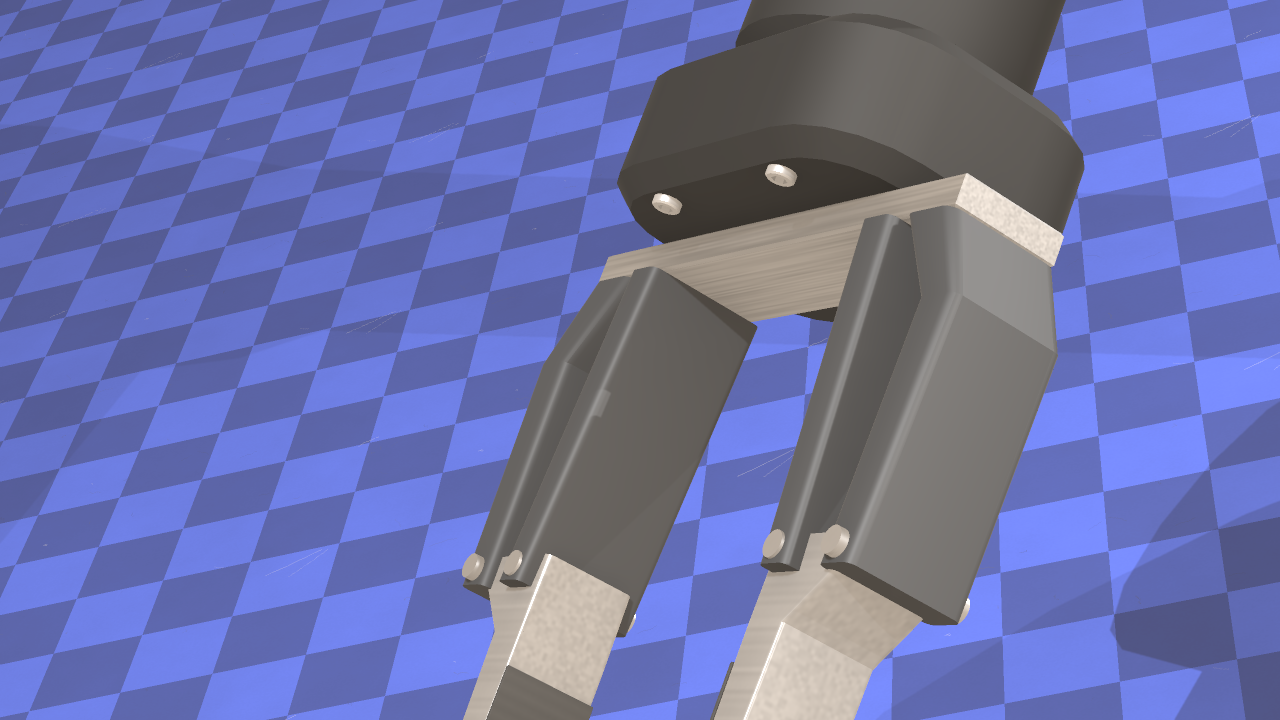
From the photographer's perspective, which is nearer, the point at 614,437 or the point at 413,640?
the point at 614,437

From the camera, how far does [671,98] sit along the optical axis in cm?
51.6

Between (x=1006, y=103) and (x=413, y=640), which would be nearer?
(x=1006, y=103)

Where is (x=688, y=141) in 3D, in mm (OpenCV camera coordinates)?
(8, -36, 503)

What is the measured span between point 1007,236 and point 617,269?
0.326 ft

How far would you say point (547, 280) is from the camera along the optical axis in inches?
48.32

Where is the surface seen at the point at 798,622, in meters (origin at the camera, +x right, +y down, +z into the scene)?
(0.023, 0.038, 0.447)

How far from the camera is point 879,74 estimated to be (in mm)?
475

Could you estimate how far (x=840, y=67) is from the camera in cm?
47.8

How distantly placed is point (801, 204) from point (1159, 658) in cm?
43.3

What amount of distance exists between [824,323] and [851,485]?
27.01 inches

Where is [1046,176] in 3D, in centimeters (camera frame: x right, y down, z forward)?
(6.4, -2.9, 48.7)

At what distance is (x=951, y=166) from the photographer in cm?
47.7

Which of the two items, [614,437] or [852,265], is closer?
[852,265]

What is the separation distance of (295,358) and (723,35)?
0.275 meters

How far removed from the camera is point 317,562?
3.569 ft

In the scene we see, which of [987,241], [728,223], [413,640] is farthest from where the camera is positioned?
[413,640]

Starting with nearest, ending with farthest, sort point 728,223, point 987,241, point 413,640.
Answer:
point 987,241 < point 728,223 < point 413,640

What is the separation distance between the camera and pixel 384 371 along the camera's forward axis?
3.940 ft

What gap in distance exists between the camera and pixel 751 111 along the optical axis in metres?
0.489

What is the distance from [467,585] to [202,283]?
810 mm

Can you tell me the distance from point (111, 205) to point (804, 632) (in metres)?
1.024

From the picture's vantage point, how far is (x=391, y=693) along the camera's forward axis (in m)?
1.000
